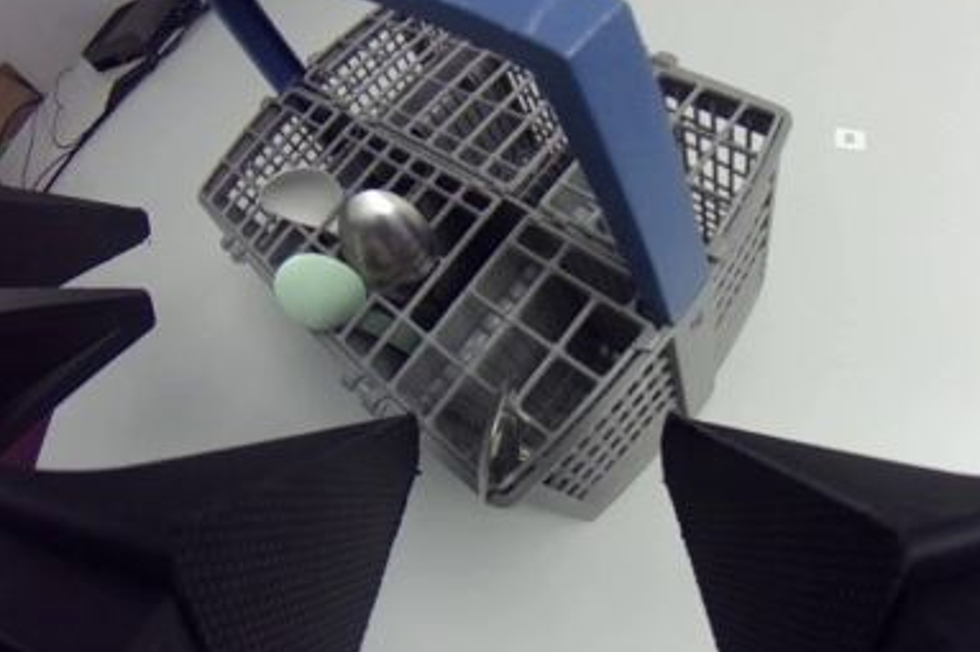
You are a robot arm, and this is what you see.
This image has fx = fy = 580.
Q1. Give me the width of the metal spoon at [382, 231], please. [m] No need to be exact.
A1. about 0.03 meters

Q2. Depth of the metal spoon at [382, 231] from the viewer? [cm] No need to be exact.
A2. about 17 centimeters

